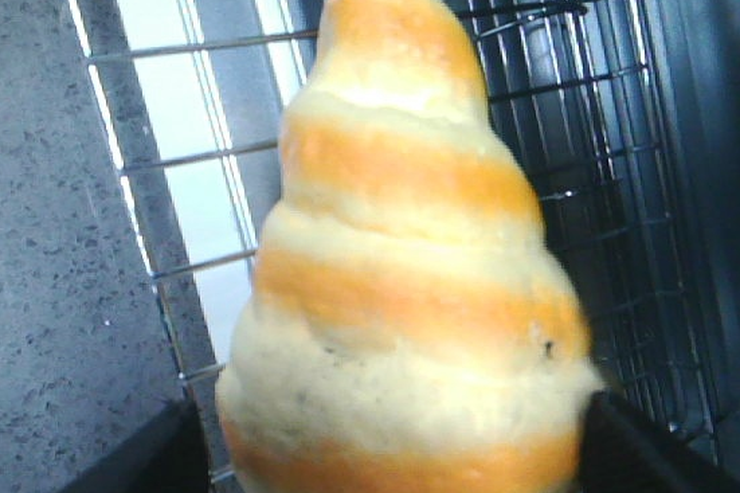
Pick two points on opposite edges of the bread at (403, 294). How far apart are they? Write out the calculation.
True size ≈ 6.4 cm
Opposite edges: (258, 259), (588, 340)
Size in the image = √((588 − 258)² + (340 − 259)²) = 340 px
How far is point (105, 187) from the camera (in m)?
0.202
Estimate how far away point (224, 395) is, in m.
0.119
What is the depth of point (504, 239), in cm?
11.8
